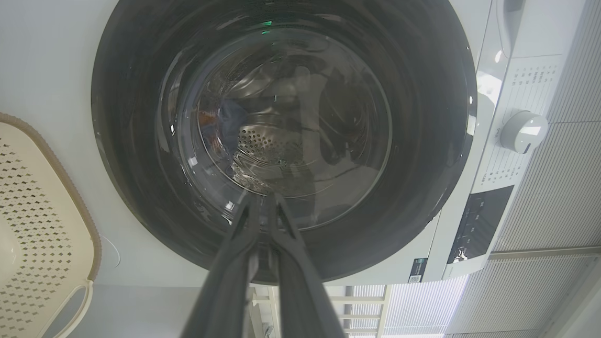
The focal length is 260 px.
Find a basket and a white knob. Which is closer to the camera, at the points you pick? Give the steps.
Basket: at (17, 239), depth ≈ 41.7 cm
White knob: at (524, 130), depth ≈ 33.0 cm
Comparison: 33.0 < 41.7
Answer: white knob
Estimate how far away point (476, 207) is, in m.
0.381
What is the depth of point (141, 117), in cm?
34.6
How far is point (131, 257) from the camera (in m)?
0.490
